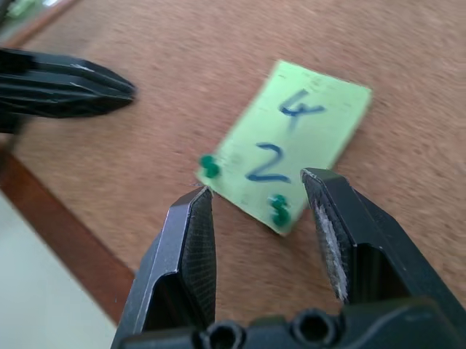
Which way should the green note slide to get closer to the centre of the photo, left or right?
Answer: left
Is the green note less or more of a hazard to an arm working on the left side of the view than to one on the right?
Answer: less
